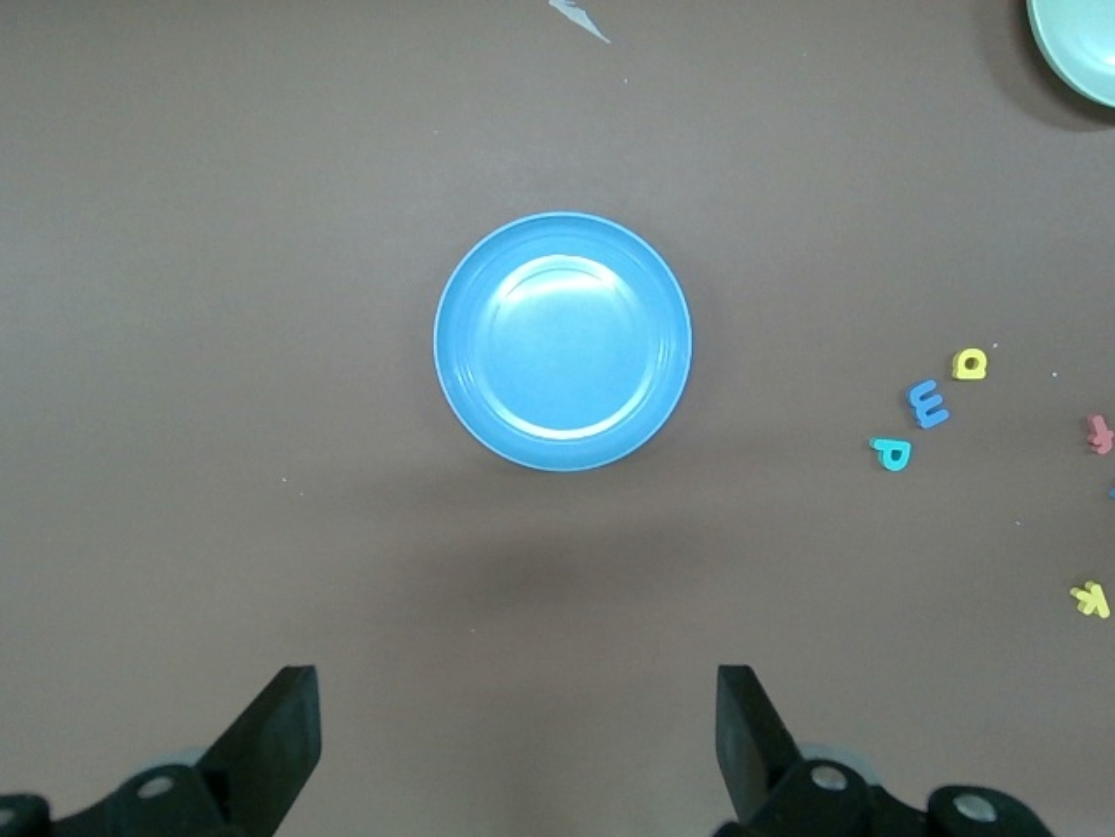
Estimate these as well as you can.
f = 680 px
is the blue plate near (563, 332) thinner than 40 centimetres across Yes.
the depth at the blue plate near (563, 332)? 53.3 centimetres.
